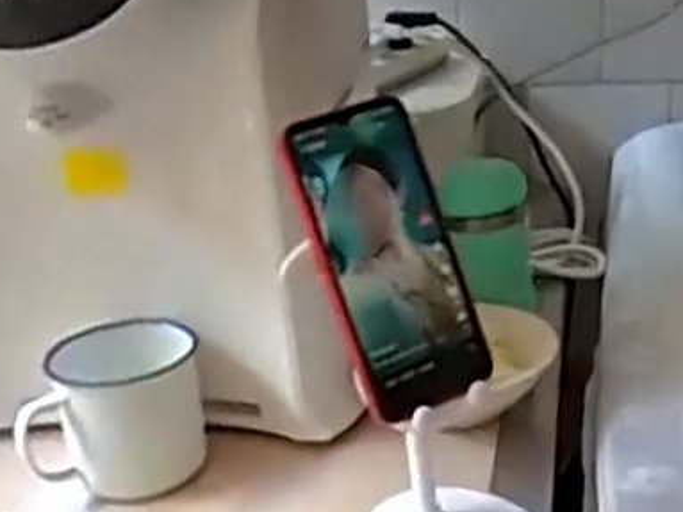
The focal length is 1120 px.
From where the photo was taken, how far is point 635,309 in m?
0.885

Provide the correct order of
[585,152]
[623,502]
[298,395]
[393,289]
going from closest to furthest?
[393,289], [623,502], [298,395], [585,152]

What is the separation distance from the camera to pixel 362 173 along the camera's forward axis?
581mm

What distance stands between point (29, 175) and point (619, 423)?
0.404m

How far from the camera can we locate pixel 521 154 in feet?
3.319

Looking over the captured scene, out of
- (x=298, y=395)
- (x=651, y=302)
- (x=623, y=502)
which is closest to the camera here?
(x=623, y=502)

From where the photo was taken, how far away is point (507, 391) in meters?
0.715

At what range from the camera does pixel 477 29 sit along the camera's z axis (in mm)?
1282

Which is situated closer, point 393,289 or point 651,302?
point 393,289

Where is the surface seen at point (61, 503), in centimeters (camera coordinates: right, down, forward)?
(-18.1, 16.0, 73.4)

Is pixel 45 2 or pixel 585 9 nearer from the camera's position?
pixel 45 2

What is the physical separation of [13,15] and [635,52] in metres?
0.629

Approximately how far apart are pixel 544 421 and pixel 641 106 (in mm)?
492

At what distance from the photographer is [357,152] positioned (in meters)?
0.580

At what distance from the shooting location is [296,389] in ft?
2.396

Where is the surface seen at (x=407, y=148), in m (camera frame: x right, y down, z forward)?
(0.034, -0.055, 0.582)

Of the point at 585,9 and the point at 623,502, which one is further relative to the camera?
the point at 585,9

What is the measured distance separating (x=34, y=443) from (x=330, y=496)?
7.89 inches

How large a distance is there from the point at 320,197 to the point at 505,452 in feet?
0.826

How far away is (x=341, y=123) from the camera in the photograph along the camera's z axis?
572mm

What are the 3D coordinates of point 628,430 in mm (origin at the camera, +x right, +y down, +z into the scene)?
(185, 113, 719)

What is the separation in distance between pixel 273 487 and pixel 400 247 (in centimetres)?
26.7

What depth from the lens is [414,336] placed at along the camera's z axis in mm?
585
